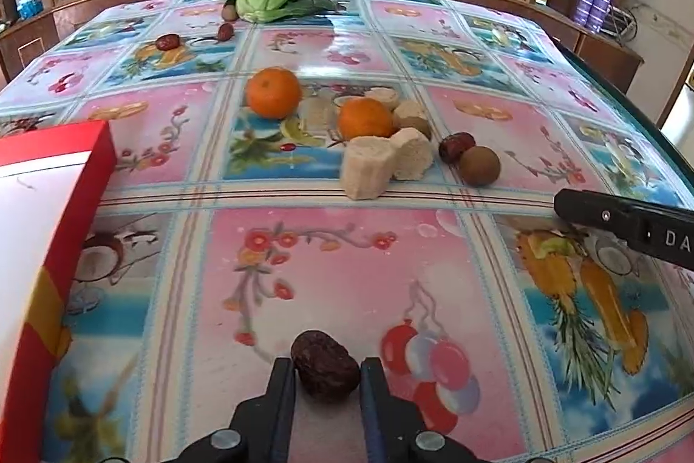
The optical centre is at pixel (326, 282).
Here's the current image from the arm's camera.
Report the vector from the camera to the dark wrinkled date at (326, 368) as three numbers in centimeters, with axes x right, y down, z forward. [0.1, 2.9, 11.5]
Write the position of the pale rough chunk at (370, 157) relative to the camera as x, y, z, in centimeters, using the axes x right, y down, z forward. [2.2, -5.6, 16.9]
